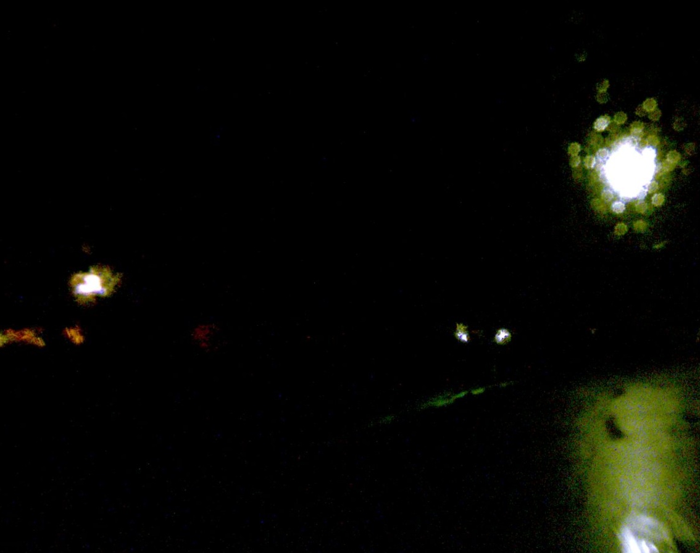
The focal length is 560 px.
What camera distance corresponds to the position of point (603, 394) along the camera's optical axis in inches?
583

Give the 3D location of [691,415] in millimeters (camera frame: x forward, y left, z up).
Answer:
(9883, -7139, -2770)

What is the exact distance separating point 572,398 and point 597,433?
6083mm

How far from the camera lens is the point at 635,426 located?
9019 mm

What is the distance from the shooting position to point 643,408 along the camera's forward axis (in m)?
11.3

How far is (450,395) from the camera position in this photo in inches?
585

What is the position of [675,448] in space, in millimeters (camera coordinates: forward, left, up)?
(6949, -4774, -2435)

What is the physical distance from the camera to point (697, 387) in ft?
50.0

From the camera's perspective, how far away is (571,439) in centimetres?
830

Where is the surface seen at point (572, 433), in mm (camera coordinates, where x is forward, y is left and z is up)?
(8792, -3945, -2652)

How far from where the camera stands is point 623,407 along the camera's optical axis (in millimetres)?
11395

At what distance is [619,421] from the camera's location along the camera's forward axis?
9.73m

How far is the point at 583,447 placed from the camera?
7.49 metres
